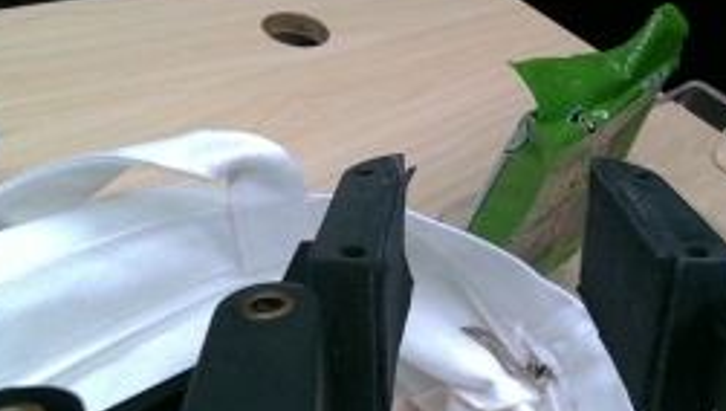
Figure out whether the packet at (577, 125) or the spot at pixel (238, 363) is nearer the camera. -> The spot at pixel (238, 363).
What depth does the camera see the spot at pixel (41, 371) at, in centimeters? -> Approx. 19.1cm.
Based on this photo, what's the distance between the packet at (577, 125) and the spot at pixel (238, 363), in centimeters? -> Approx. 16.8cm.
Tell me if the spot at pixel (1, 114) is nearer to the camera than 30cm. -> No.
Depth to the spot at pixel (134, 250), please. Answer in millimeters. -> Approx. 202mm.
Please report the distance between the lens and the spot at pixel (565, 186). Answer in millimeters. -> Approx. 236mm.
